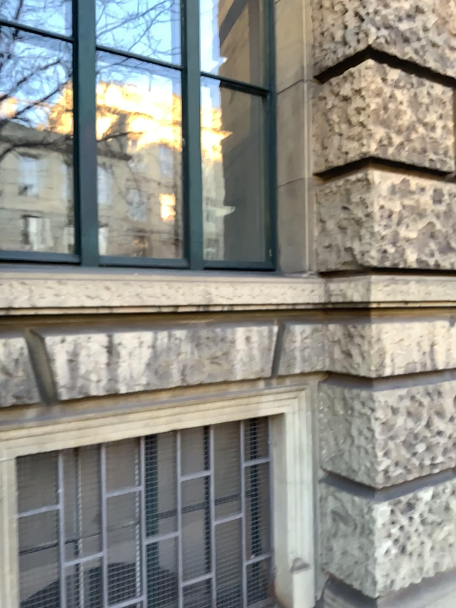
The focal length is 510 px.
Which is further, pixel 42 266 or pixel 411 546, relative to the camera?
pixel 411 546

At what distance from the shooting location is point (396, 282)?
7.94ft

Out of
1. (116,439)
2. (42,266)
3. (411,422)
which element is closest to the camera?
(42,266)

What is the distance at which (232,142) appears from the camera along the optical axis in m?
3.61

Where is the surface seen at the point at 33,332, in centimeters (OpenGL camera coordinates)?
(-71, -13, -186)

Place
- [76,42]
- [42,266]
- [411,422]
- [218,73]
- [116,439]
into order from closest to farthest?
[42,266] < [116,439] < [76,42] < [411,422] < [218,73]

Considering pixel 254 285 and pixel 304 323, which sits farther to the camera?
pixel 304 323

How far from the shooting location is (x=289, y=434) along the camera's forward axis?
256 cm

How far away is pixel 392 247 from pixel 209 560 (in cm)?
173

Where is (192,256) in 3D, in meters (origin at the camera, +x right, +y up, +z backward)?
(-0.17, 0.20, -2.56)

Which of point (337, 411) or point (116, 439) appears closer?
point (116, 439)

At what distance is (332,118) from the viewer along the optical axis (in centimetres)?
249

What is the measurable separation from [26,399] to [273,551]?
5.15 ft

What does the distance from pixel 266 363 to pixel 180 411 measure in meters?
0.47

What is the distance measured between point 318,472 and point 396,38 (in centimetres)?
218

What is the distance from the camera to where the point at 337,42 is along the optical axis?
255 cm

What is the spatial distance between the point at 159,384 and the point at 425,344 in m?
1.31

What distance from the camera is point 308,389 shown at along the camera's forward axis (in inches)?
100

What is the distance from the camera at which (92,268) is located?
6.76 ft

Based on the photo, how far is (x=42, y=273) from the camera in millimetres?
1882

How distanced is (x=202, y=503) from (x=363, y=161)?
5.93 feet

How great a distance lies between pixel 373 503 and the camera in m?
2.36

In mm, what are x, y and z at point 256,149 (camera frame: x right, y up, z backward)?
(203, 1018, -3514)
